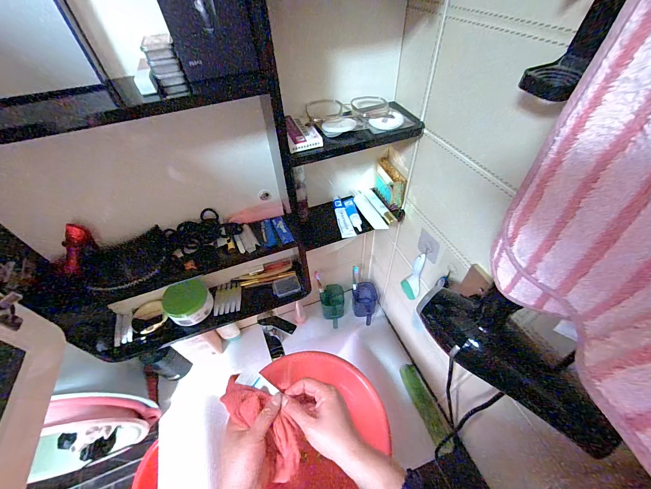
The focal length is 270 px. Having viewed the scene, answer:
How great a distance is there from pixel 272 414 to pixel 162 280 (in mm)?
306

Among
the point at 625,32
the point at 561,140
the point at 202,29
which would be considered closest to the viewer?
the point at 625,32

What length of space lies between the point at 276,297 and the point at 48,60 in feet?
1.695

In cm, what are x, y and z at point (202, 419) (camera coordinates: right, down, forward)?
(-35.6, 50.8, 79.7)

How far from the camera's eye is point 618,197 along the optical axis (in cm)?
16.6

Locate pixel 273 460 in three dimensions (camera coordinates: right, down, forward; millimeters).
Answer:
(-72, 299, 381)

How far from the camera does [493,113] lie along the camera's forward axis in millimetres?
336

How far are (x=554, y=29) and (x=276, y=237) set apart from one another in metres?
0.445

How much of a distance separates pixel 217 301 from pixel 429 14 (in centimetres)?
66.2

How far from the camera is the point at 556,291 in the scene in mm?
232

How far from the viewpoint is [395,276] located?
2.534 feet

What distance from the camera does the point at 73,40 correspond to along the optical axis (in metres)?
0.297

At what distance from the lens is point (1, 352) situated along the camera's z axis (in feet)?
1.223

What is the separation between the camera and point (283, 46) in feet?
1.549

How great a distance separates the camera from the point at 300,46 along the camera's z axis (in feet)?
1.557

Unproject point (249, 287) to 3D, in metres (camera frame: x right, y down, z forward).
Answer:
(-0.189, 0.105, 0.681)

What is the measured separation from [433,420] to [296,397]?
0.485 m

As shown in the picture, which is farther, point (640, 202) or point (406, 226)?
point (406, 226)

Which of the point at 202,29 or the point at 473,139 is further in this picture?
the point at 473,139

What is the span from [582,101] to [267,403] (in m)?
0.455

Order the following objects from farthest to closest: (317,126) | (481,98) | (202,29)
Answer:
(317,126)
(481,98)
(202,29)

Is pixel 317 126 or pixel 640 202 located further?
pixel 317 126

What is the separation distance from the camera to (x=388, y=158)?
23.45 inches
